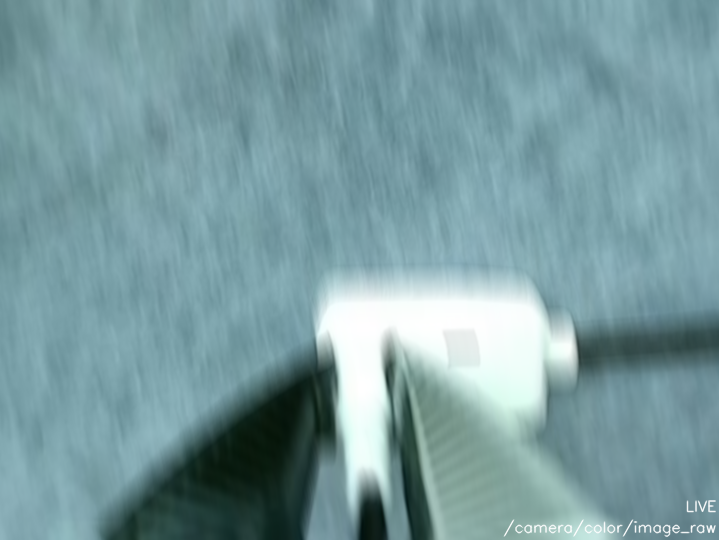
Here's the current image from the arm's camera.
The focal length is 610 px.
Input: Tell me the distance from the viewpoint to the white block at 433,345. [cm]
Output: 13.2 centimetres
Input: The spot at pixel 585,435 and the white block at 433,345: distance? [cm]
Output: 5.1 centimetres
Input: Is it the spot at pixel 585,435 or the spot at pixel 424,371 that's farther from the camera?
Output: the spot at pixel 585,435
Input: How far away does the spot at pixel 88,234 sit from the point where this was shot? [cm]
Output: 14.4 centimetres
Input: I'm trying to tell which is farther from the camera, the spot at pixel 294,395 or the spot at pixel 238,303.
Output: the spot at pixel 238,303
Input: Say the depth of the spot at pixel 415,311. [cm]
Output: 13.2 centimetres
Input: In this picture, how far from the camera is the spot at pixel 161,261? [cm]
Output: 14.5 centimetres
